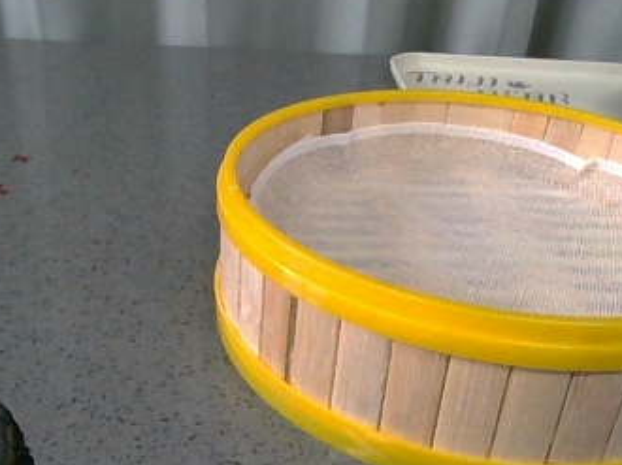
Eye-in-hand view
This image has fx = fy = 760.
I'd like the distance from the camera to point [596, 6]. 72.8 cm
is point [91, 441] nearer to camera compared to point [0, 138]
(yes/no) yes
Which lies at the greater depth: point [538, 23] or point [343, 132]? point [538, 23]
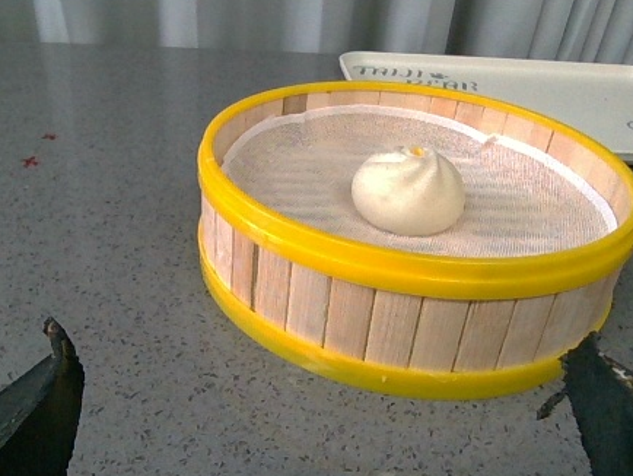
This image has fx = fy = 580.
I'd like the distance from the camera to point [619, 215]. 28.2 cm
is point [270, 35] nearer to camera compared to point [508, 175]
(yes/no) no
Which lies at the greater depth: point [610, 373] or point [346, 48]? point [346, 48]
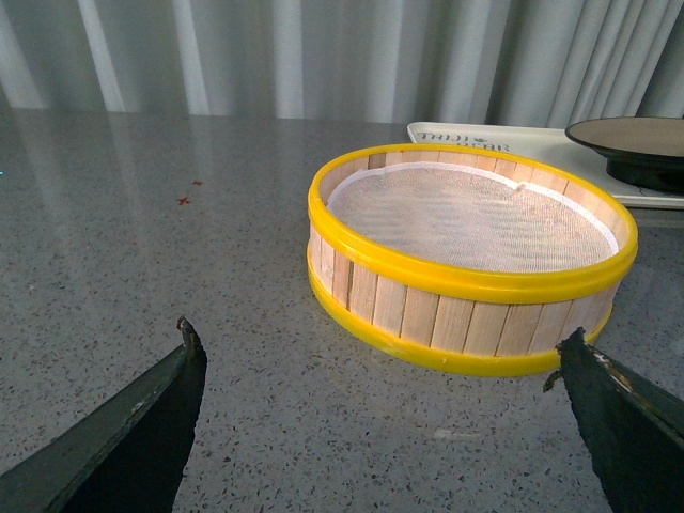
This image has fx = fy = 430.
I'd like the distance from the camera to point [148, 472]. 7.5 cm
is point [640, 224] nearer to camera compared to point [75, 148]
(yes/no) yes
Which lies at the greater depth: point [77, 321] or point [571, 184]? point [571, 184]
